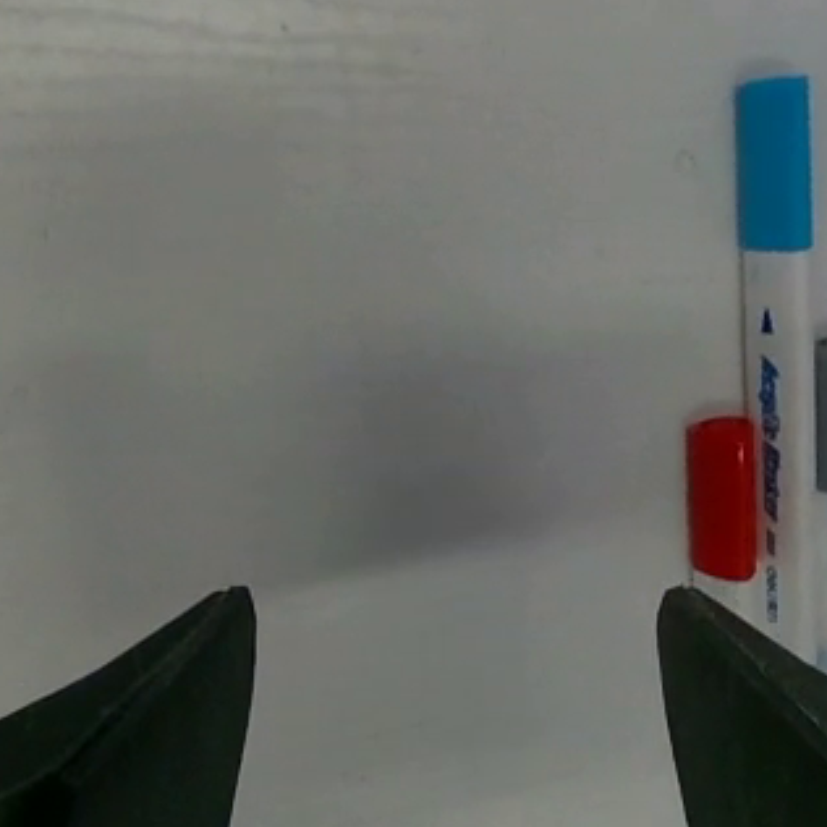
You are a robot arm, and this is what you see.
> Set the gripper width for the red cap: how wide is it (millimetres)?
roughly 12 mm
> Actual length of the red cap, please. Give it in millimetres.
roughly 32 mm
